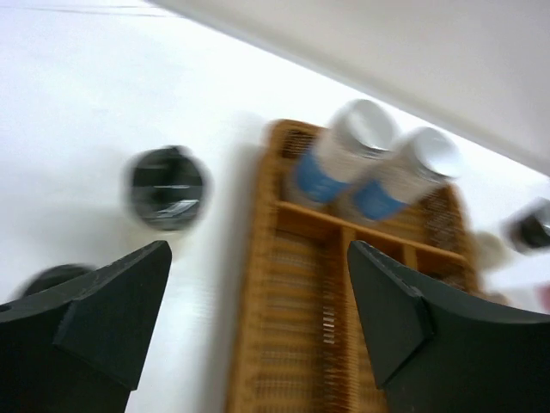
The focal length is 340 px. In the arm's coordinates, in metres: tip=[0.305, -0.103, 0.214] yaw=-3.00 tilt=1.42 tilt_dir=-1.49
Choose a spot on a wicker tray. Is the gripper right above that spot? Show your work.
Wicker tray: pixel (301, 357)
Spot straight below the gripper: (179, 330)
Gap right in the picture: about 0.121 m
Gap up in the picture: about -0.019 m
Picture right, in the arm's axes = (cos(yaw), sin(yaw)) = (cos(-3.00), sin(-3.00)) = (-0.990, -0.141)
Picture up, in the arm's axes = (-sin(yaw), cos(yaw)) = (0.141, -0.990)
Move = gap right * picture right + gap up * picture up = 0.121 * (-0.990, -0.141) + (-0.019) * (0.141, -0.990) = (-0.122, 0.002) m
Goal = tip + move = (0.305, -0.103) + (-0.122, 0.002) = (0.183, -0.101) m
Length of the move = sqrt((-0.122)^2 + 0.002^2) = 0.122 m
Lined up (within 0.02 m)? 0.122 >= 0.02, so no
